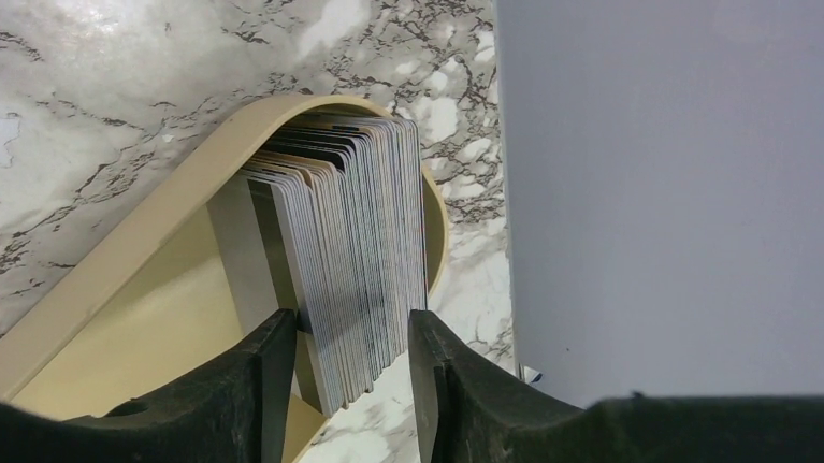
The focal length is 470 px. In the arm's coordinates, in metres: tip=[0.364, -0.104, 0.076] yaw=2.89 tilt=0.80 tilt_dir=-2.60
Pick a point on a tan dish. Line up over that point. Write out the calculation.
Tan dish: pixel (135, 319)
Going straight down, the gripper lands at: (345, 313)
Error right in the picture ≈ -0.055 m
Error up in the picture ≈ -0.008 m
Picture right, in the arm's axes = (cos(yaw), sin(yaw)) = (cos(2.89), sin(2.89)) = (-0.969, 0.249)
Picture up, in the arm's axes = (-sin(yaw), cos(yaw)) = (-0.249, -0.969)
Move = error right × picture right + error up × picture up = -0.055 × (-0.969, 0.249) + (-0.008) × (-0.249, -0.969) = (0.055, -0.006) m
Goal = tip + move = (0.364, -0.104) + (0.055, -0.006) = (0.419, -0.110) m
Length of the move = √(0.055² + (-0.006)²) = 0.055 m
Already lined up (within 0.02 m)? 0.055 ≥ 0.02, so no
